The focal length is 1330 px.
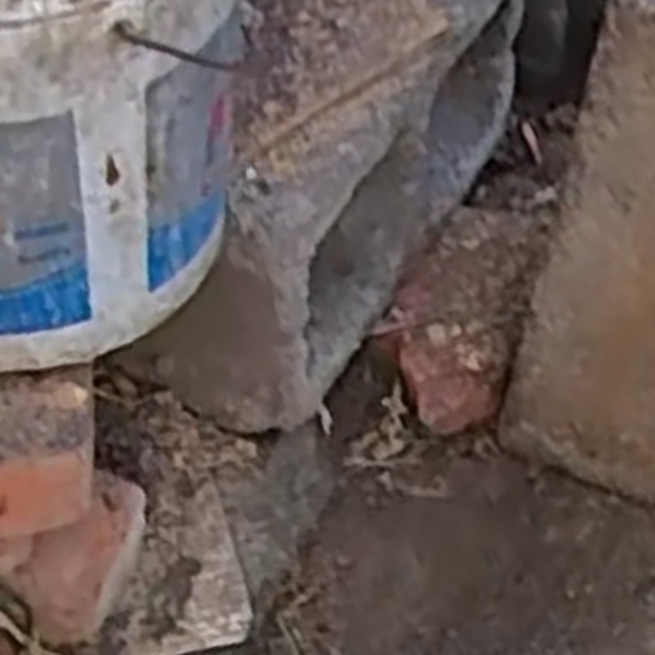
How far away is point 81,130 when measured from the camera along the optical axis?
0.56 meters

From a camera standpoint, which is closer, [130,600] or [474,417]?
[130,600]

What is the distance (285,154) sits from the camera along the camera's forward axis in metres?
0.80

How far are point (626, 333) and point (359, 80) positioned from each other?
0.23m

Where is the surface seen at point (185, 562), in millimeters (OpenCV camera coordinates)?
(-87, 143, 809)

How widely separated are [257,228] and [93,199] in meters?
0.18

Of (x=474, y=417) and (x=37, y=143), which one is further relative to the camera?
(x=474, y=417)

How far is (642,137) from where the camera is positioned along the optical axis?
731 mm

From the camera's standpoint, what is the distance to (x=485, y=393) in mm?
941

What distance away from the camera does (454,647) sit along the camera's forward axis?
2.839 feet

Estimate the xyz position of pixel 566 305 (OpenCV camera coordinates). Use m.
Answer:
(0.148, -0.014, 0.842)

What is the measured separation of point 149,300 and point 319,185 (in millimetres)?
160

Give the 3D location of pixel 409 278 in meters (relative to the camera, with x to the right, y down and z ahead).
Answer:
(0.060, -0.036, 0.987)

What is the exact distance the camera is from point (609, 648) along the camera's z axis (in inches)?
34.01

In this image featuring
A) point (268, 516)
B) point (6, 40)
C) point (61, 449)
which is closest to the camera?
point (6, 40)

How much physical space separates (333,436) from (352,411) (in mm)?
26

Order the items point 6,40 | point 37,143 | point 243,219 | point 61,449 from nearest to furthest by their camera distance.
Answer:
point 6,40 < point 37,143 < point 61,449 < point 243,219

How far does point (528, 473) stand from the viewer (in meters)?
0.95

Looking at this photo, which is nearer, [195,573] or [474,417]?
[195,573]

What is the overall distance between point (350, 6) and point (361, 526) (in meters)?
0.35

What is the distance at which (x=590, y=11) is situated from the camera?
3.876ft

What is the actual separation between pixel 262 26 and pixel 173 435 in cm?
27.5

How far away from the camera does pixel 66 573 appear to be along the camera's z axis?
0.72 m
